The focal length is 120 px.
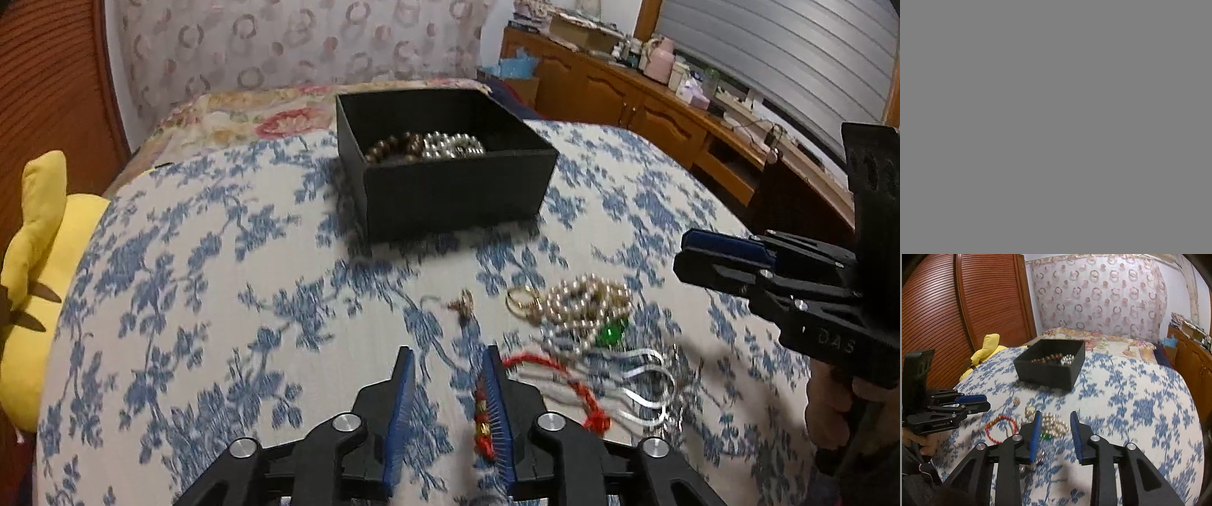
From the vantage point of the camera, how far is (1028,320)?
4.314ft

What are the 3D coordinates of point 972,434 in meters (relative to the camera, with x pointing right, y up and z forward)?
(-0.159, -0.100, 0.173)

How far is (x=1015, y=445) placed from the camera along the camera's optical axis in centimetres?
6.6

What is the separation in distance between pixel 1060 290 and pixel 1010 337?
1.361 meters

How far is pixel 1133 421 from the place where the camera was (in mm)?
160

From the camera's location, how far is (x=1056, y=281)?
1590 mm

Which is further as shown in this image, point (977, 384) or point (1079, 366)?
point (977, 384)

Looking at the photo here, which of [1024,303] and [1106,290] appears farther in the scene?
[1106,290]

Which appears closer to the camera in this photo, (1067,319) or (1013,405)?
(1013,405)

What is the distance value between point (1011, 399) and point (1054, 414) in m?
0.099

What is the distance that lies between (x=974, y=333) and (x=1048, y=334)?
2.722ft

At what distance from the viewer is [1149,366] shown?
26.7 cm

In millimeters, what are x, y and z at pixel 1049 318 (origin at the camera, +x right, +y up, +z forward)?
(-142, 1184, 2108)

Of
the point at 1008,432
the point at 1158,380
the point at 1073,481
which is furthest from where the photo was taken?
the point at 1158,380

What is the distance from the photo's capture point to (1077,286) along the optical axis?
5.056 ft

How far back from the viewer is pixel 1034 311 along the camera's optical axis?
6.699ft

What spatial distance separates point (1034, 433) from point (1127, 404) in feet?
0.585

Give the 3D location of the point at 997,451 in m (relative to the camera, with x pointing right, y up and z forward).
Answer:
(-0.037, -0.045, 0.060)

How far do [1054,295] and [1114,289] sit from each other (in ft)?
3.362

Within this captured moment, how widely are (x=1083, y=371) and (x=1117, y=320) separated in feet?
6.279

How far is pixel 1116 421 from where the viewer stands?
167mm

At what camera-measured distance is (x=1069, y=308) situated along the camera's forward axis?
1.858 meters

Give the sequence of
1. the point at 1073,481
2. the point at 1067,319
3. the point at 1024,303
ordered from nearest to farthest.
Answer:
the point at 1073,481, the point at 1024,303, the point at 1067,319
